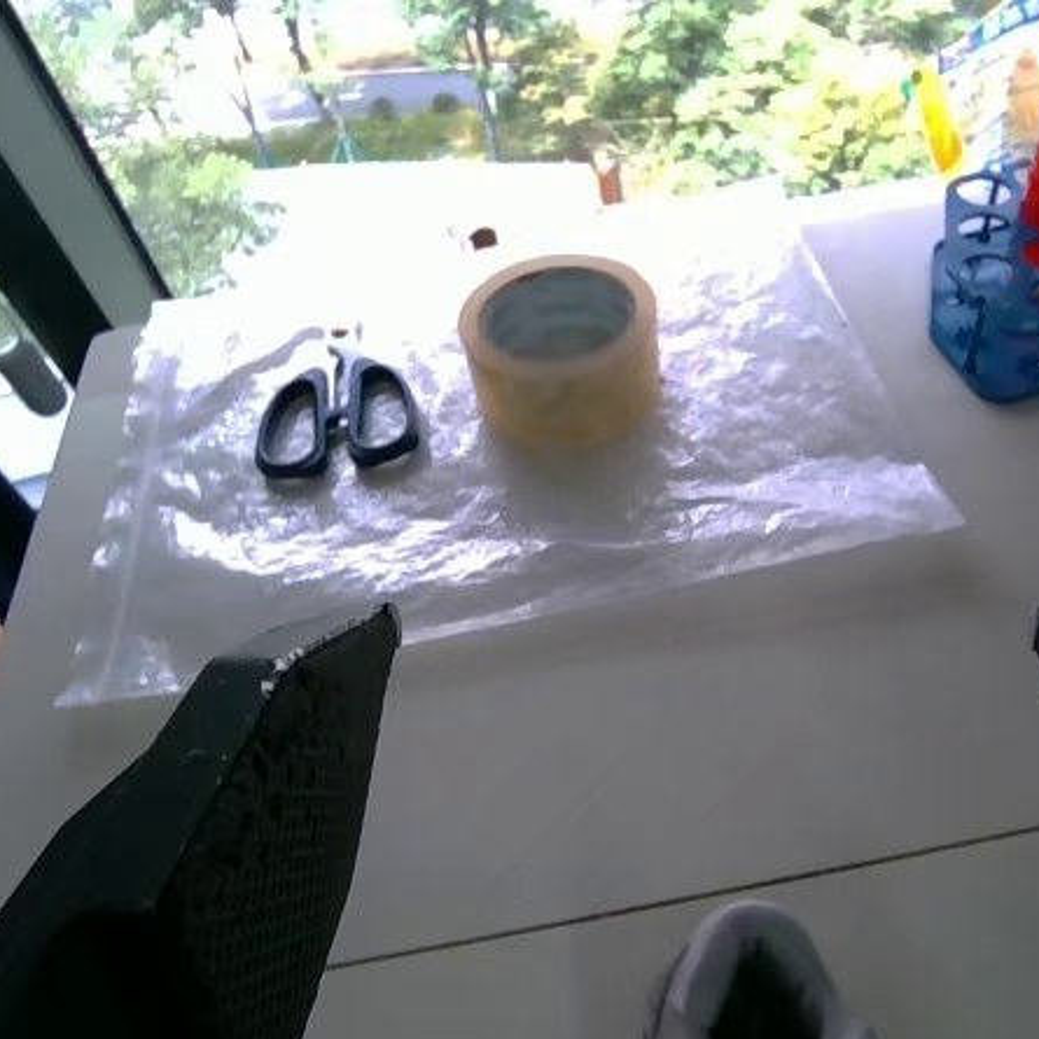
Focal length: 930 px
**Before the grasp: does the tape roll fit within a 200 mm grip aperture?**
yes

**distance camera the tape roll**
about 465 mm

